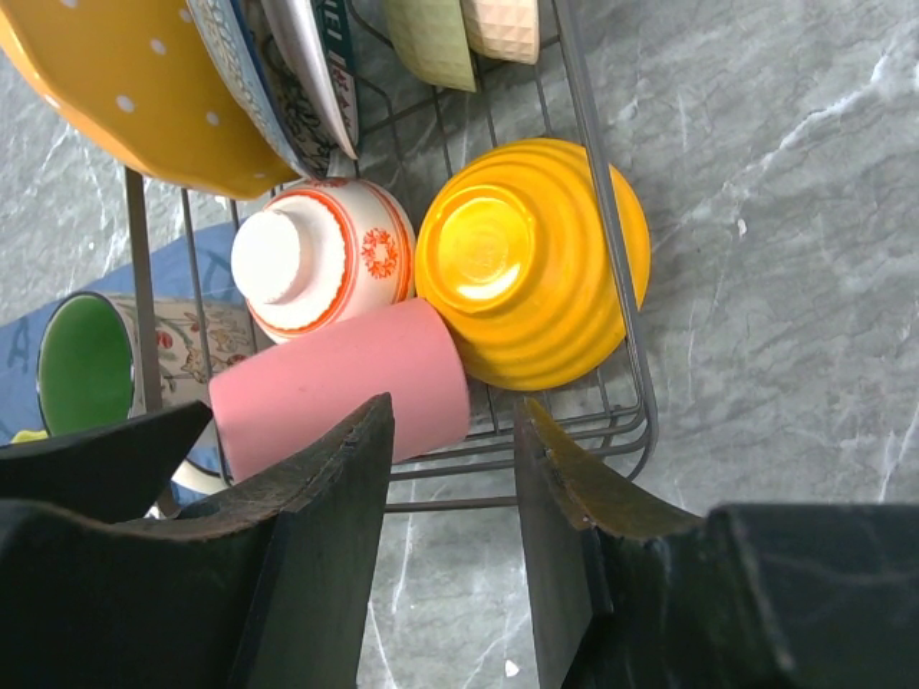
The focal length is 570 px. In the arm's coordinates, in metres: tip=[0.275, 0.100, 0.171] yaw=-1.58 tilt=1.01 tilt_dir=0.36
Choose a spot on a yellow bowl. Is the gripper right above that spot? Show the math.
Yellow bowl: pixel (511, 264)
Where the gripper would land: (618, 387)
Error right in the image: about -0.024 m
Error up in the image: about 0.054 m
Image right, in the arm's axes = (cos(yaw), sin(yaw)) = (cos(-1.58), sin(-1.58)) = (-0.009, -1.000)
Image up, in the arm's axes = (-sin(yaw), cos(yaw)) = (1.000, -0.009)
Move = error right * image right + error up * image up = -0.024 * (-0.009, -1.000) + 0.054 * (1.000, -0.009) = (0.054, 0.024) m
Target = tip + move = (0.275, 0.100) + (0.054, 0.024) = (0.329, 0.124) m
Length of the move = sqrt(0.054^2 + 0.024^2) = 0.059 m
Lined up (within 0.02 m)? 0.059 >= 0.02, so no
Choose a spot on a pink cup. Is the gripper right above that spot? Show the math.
Pink cup: pixel (279, 401)
Where the gripper would land: (618, 387)
Error right in the image: about -0.109 m
Error up in the image: about -0.004 m
Image right, in the arm's axes = (cos(yaw), sin(yaw)) = (cos(-1.58), sin(-1.58)) = (-0.009, -1.000)
Image up, in the arm's axes = (-sin(yaw), cos(yaw)) = (1.000, -0.009)
Move = error right * image right + error up * image up = -0.109 * (-0.009, -1.000) + (-0.004) * (1.000, -0.009) = (-0.003, 0.109) m
Target = tip + move = (0.275, 0.100) + (-0.003, 0.109) = (0.272, 0.209) m
Length of the move = sqrt((-0.003)^2 + 0.109^2) = 0.109 m
Lined up (within 0.02 m)? 0.109 >= 0.02, so no
